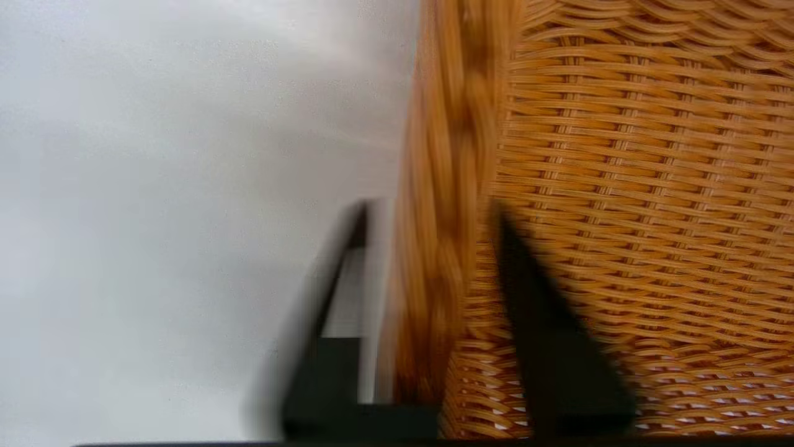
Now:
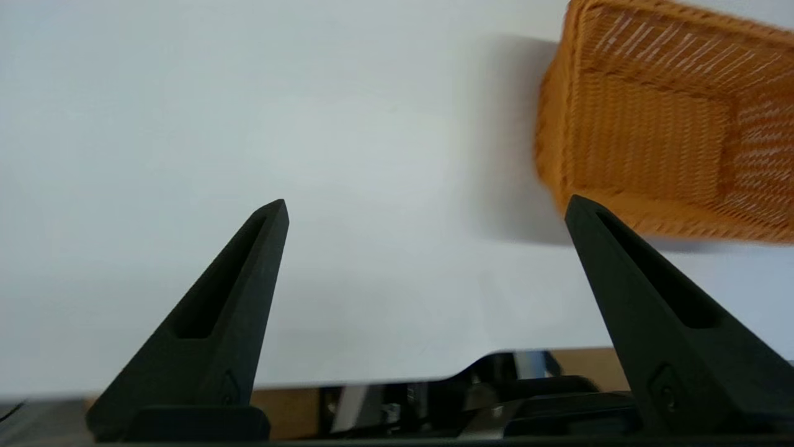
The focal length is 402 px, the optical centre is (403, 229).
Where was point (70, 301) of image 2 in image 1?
out of view
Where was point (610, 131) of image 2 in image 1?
out of view
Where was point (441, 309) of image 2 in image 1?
out of view
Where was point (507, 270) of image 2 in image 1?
out of view
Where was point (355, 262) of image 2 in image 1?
out of view
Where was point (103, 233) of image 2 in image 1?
out of view
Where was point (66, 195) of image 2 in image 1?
out of view
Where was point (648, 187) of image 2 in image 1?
out of view
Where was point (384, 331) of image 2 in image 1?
out of view
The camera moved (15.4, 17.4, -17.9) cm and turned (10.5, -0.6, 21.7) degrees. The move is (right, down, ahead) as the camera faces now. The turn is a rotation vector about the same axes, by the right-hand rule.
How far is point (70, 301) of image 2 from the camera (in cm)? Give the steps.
Match in image 1: out of view, so can't triangulate
Depth ≈ 31.7 cm
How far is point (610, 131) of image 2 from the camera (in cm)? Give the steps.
Match in image 1: out of view, so can't triangulate
Depth ≈ 41.6 cm
